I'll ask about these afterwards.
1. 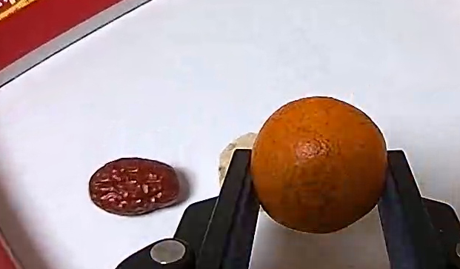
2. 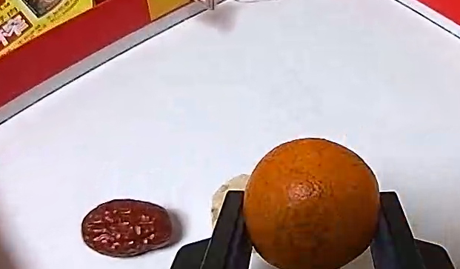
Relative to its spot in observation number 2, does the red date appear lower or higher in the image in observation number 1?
higher
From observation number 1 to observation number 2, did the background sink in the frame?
yes
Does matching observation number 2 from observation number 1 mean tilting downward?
no
